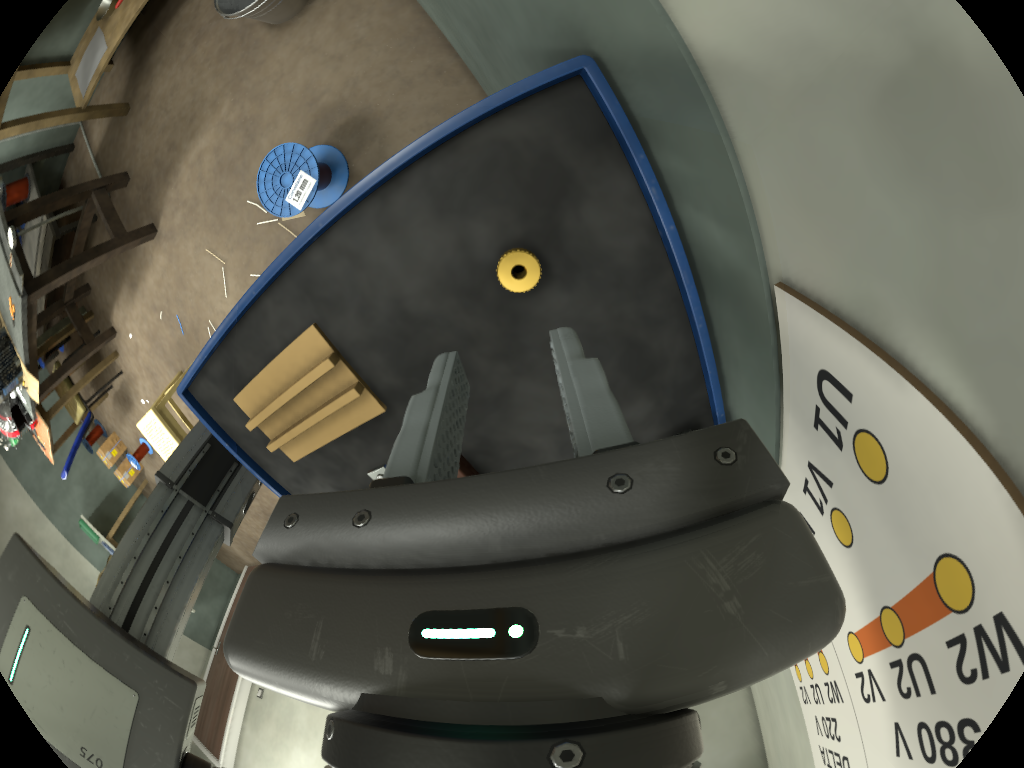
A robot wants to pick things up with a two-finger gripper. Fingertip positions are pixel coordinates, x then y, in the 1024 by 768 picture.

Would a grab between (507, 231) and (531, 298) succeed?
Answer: Yes

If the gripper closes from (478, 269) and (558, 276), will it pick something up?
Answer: Yes

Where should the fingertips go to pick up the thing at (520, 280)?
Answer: [[481, 271], [555, 264]]

